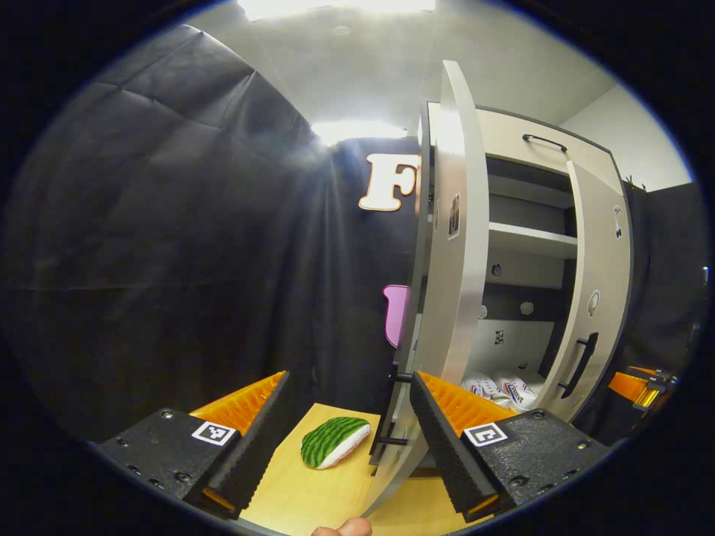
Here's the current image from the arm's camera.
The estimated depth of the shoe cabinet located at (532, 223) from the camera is 55.3 centimetres.
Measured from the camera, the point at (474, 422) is 7.6 centimetres away.
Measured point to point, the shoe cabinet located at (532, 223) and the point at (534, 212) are 4.1 centimetres apart.
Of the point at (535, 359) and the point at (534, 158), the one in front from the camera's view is the point at (534, 158).
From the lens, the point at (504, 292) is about 57.9 centimetres away.
